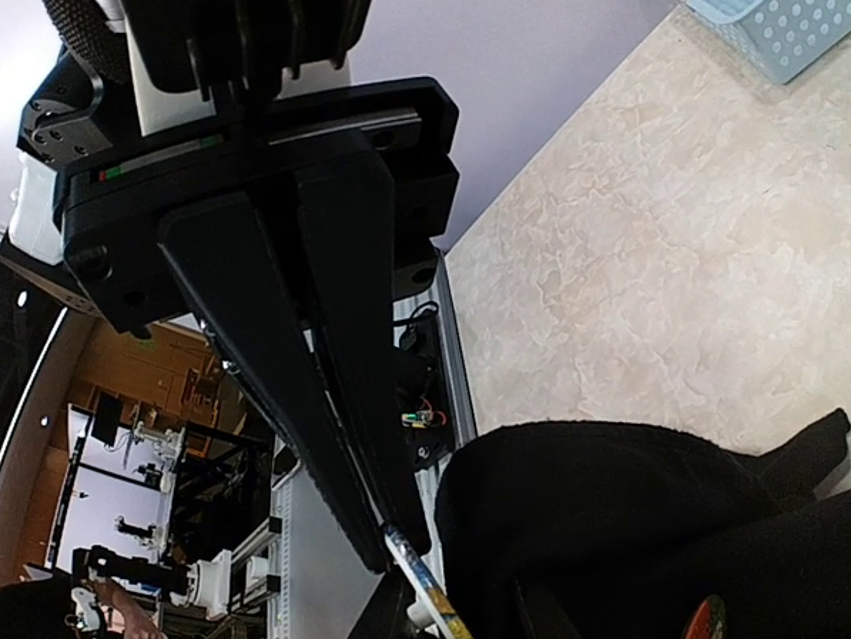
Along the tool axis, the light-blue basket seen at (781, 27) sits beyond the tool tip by 242 millimetres.
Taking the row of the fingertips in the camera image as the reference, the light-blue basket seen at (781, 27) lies above it.
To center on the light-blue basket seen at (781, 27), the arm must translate right.
